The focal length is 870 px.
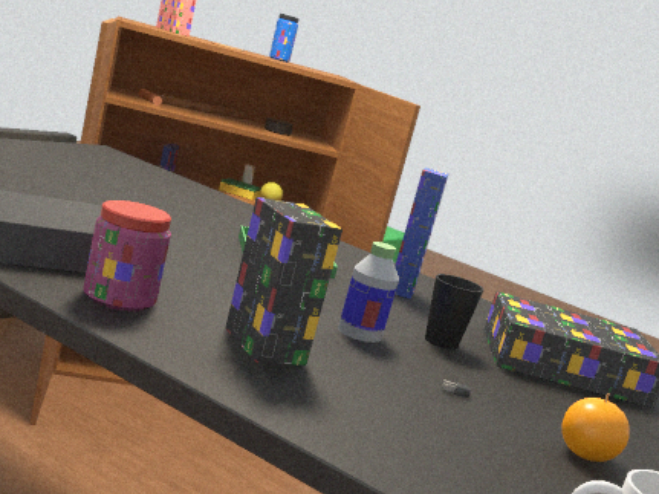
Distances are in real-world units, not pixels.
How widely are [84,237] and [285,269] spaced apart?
294mm

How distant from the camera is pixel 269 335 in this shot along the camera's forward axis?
3.041ft

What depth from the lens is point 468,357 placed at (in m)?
1.141

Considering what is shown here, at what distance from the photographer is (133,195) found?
1559 mm

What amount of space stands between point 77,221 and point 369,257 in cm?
36.8

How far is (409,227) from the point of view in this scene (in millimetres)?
1332

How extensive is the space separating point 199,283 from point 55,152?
0.735 meters

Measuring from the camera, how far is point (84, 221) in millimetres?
1112

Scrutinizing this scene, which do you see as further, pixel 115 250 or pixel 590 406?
pixel 115 250

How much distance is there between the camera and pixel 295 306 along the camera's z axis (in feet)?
3.052

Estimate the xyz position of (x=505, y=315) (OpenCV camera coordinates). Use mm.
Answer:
(237, 93, 1161)

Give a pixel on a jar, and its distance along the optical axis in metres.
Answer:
(127, 256), 0.963 metres

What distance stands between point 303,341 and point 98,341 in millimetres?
215

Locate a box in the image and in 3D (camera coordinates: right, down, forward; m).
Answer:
[574,349], at (0.320, 0.134, 1.120)

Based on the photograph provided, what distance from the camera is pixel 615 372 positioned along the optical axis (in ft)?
3.682

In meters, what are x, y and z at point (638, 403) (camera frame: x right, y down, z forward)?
(0.409, 0.207, 1.129)

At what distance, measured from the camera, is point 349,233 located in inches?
97.96
